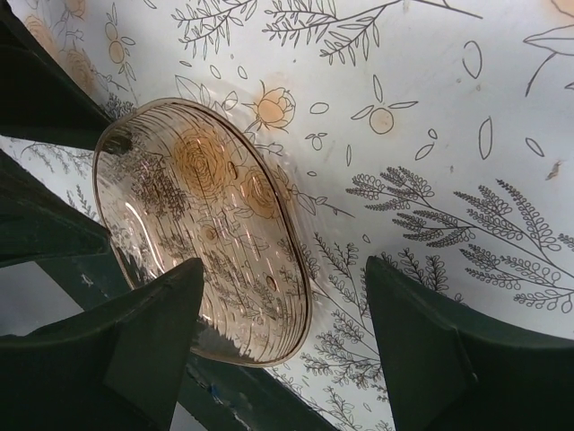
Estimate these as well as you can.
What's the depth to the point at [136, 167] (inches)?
Maybe 8.5 inches.
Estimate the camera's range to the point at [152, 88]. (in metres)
It's roughly 0.185 metres from the lens.
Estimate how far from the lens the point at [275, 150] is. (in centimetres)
It's about 15.7 centimetres away.
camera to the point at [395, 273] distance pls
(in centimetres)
About 12.1 centimetres from the camera.
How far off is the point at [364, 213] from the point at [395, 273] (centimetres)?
roughly 3.2 centimetres
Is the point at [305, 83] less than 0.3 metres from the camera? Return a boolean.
True
